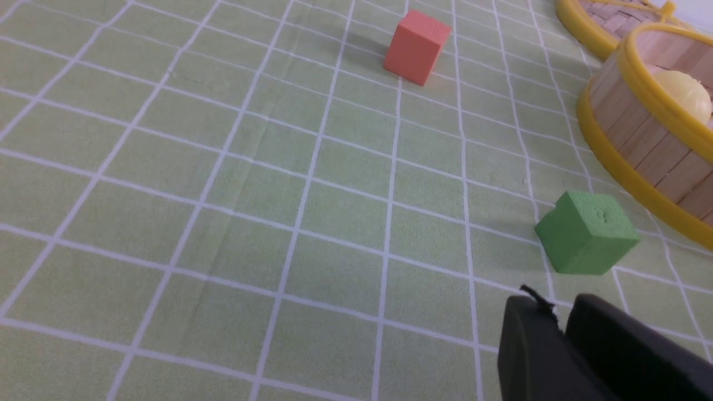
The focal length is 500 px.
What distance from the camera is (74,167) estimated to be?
237 mm

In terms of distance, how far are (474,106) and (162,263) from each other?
10.32 inches

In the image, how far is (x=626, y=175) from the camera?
1.204ft

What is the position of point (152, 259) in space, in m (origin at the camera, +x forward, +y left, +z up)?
(0.217, 0.089, -0.023)

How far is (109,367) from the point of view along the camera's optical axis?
18.3 centimetres

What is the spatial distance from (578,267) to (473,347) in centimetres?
9.2

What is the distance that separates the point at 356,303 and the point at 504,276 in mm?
90

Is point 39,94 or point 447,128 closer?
point 39,94

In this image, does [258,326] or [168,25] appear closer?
[258,326]

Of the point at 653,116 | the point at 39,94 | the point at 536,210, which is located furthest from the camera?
the point at 653,116

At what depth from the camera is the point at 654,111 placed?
1.135ft

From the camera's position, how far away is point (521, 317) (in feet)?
0.33

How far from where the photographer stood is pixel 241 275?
22.5 centimetres

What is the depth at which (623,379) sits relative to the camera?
0.10 meters

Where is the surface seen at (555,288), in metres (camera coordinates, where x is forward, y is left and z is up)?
(0.279, -0.108, -0.045)

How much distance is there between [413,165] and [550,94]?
194 millimetres

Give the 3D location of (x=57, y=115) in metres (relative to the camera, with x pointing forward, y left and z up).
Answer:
(0.255, 0.153, 0.046)

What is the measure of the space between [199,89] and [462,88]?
20.4 centimetres

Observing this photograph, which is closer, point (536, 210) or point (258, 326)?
point (258, 326)

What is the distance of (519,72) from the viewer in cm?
45.0

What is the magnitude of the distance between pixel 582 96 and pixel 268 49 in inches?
10.55

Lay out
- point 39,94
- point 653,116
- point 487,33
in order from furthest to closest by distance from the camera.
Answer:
point 487,33, point 653,116, point 39,94

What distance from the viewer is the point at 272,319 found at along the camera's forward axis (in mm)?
214
